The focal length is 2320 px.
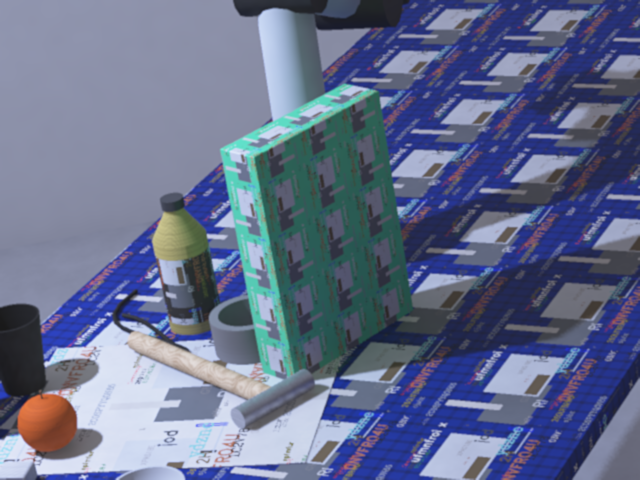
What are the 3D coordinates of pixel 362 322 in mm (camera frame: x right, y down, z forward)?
(52, 102, 2865)

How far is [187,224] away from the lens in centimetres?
292.4

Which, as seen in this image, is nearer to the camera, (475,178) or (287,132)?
(287,132)

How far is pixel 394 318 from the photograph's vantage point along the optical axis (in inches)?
114.41

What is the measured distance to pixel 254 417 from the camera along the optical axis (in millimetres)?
2718

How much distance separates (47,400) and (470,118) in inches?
39.29

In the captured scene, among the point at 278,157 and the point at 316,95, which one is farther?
the point at 316,95

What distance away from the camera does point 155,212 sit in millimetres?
5593

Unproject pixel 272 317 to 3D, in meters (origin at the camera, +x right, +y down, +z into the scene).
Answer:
(-0.057, 0.093, 2.779)

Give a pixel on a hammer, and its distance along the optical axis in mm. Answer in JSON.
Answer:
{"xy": [227, 379], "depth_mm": 2794}

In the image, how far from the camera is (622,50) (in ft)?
11.903

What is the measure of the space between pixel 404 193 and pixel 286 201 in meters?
0.559

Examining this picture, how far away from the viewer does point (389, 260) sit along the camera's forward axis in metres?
2.878

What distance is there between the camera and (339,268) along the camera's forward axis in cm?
281.6

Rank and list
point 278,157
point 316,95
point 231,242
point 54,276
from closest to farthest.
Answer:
point 278,157, point 316,95, point 231,242, point 54,276

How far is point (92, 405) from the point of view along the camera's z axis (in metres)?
2.835

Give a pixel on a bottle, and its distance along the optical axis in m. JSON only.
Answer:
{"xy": [185, 268], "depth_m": 2.929}

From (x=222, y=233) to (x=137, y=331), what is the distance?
0.335 m

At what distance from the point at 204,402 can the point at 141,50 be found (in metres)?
2.718
